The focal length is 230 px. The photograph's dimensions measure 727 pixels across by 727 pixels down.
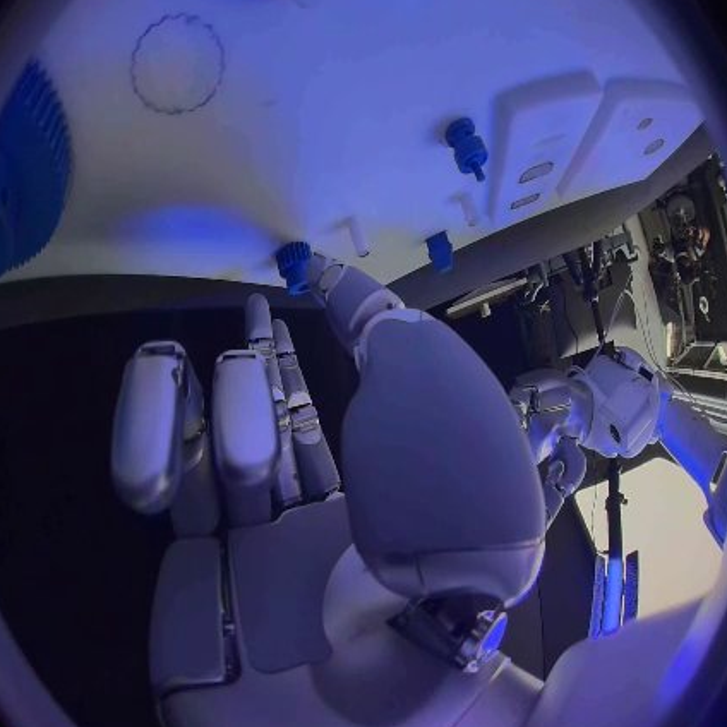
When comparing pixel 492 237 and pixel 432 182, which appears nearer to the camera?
pixel 432 182

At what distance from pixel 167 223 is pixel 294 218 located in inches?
2.32

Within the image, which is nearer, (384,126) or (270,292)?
(384,126)

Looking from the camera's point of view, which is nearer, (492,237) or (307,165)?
(307,165)

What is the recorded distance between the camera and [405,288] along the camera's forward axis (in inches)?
13.18

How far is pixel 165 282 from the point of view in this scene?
9.7cm

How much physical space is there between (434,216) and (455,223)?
0.031m

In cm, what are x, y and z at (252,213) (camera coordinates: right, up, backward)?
(-4.8, 5.3, -8.6)

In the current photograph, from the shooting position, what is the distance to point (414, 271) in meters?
0.271

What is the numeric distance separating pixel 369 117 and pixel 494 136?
2.59 inches

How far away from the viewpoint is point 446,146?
0.280ft

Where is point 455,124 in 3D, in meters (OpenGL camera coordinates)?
(0.040, 0.079, -0.072)

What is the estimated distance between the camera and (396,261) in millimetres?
215

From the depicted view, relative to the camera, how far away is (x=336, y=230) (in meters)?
0.129

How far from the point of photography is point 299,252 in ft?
0.392

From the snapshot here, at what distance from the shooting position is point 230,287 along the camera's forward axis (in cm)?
14.2

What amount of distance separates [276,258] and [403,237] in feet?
0.319
